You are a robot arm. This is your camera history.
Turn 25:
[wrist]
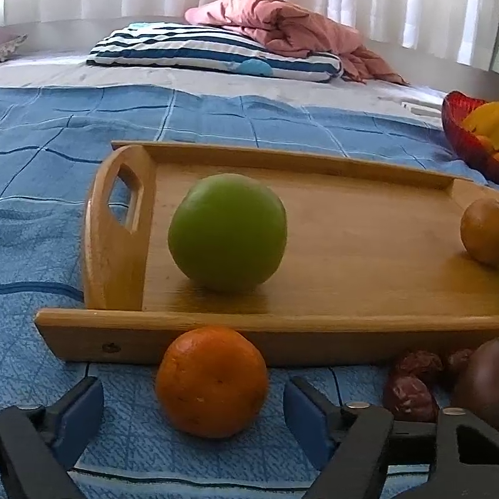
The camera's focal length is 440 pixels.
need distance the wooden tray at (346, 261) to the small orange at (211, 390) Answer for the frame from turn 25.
16.0 centimeters.
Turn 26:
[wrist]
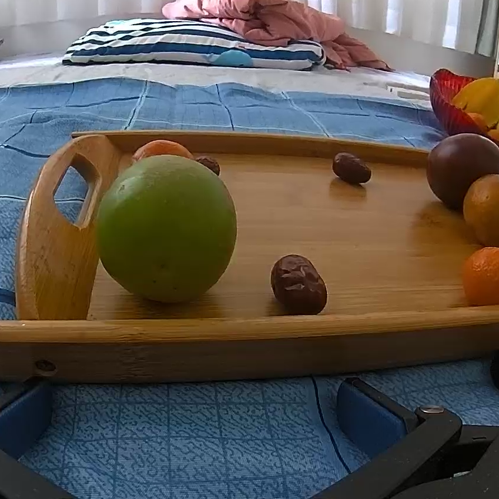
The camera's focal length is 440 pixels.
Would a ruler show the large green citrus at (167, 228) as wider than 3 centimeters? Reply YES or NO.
YES.
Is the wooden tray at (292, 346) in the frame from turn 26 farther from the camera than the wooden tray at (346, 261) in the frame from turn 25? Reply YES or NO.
NO.
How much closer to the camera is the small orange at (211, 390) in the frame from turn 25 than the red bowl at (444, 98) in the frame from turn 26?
39.1 centimeters.
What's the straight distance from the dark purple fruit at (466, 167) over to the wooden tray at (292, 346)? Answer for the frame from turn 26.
21.5 centimeters.
